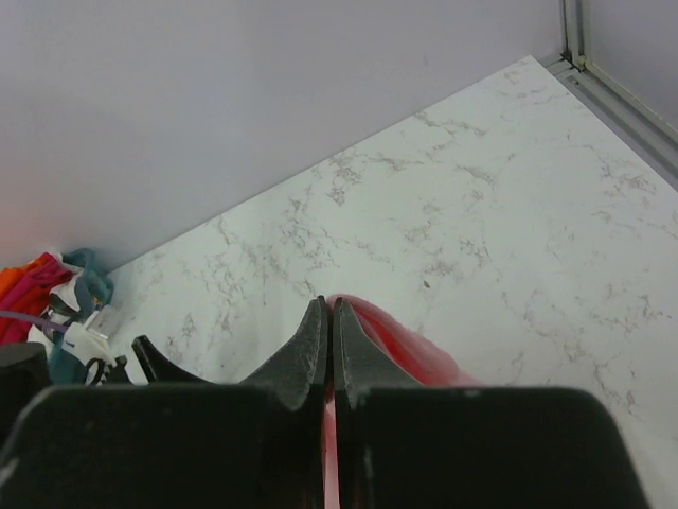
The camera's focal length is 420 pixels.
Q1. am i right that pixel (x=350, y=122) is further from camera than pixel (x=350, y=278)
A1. yep

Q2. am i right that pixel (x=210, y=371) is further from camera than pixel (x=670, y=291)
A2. yep

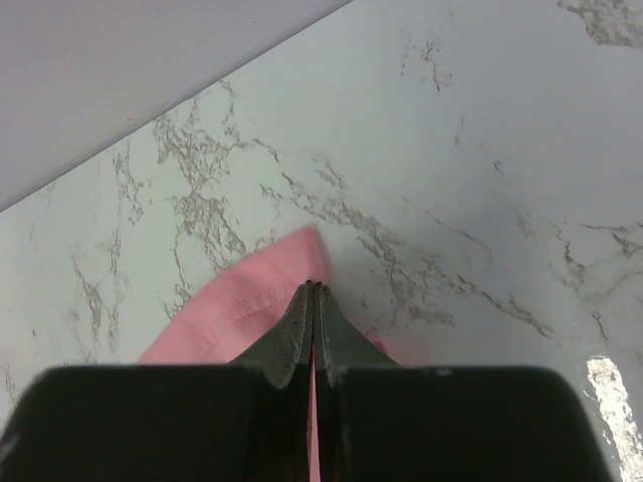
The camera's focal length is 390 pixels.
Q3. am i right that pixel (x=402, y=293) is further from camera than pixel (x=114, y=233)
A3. nope

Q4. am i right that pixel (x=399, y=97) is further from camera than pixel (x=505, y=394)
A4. yep

